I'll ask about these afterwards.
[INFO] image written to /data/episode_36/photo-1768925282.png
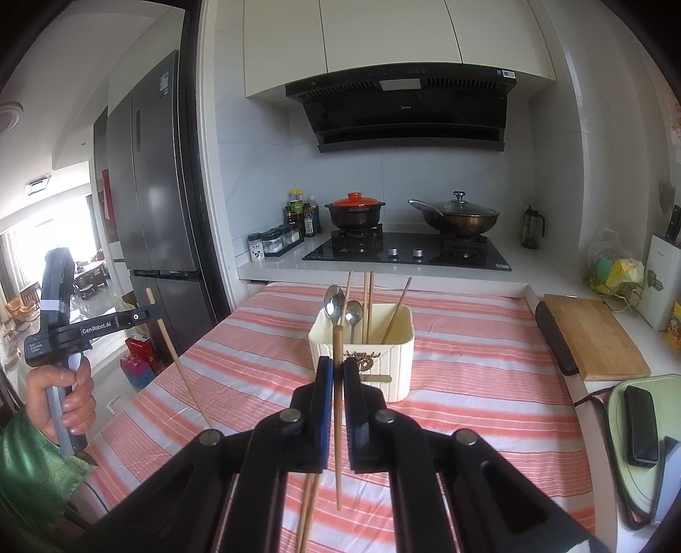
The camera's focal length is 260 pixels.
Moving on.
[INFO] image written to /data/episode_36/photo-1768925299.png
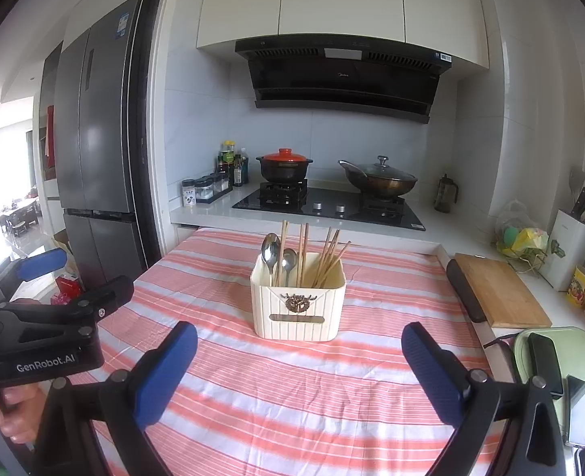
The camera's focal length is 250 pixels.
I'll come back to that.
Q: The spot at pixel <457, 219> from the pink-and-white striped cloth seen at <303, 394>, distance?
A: 108.0 cm.
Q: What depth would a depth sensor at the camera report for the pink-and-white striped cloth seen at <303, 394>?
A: 33.5 cm.
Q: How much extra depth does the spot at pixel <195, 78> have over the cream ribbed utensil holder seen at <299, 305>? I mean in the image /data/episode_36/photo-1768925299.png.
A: 49.0 cm.
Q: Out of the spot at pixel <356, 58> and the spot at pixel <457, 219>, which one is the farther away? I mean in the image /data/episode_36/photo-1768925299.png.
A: The spot at pixel <457, 219>.
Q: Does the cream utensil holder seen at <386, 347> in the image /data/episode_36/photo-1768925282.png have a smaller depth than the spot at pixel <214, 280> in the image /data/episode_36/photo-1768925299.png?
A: Yes.
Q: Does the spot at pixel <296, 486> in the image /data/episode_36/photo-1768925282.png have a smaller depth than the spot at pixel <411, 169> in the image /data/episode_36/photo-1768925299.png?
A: Yes.
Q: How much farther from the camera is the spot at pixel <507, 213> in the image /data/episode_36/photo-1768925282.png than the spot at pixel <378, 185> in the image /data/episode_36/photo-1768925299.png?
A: 13.6 cm.
